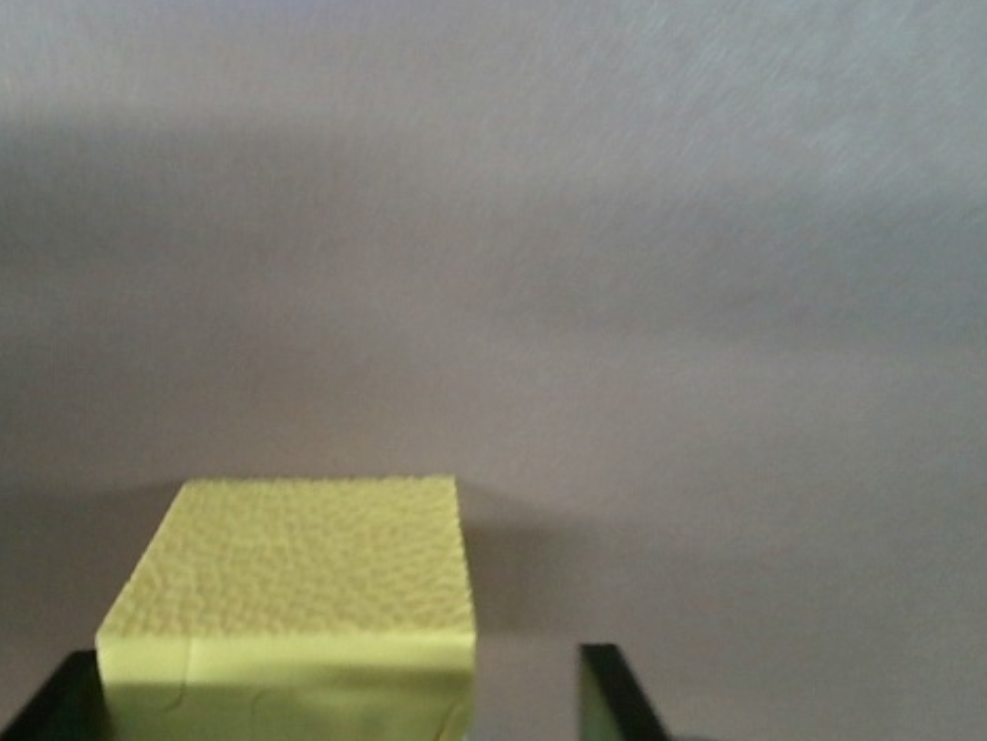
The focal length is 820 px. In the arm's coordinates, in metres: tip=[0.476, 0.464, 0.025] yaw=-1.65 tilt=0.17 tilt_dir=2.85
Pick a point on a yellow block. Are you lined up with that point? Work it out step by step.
Yellow block: at (306, 666)
Where the gripper would land: (349, 659)
Offset right in the picture ≈ -0.003 m
Offset up in the picture ≈ 0.025 m
Picture right, in the arm's axes = (cos(yaw), sin(yaw)) = (cos(-1.65), sin(-1.65)) = (-0.079, -0.997)
Picture up, in the arm's axes = (-sin(yaw), cos(yaw)) = (0.997, -0.079)
Move = offset right * picture right + offset up * picture up = -0.003 * (-0.079, -0.997) + 0.025 * (0.997, -0.079) = (0.025, 0.001) m
Target = tip + move = (0.476, 0.464) + (0.025, 0.001) = (0.501, 0.465) m
Length of the move = sqrt(0.025^2 + 0.001^2) = 0.025 m
Lined up (within 0.02 m)? 0.025 >= 0.02, so no
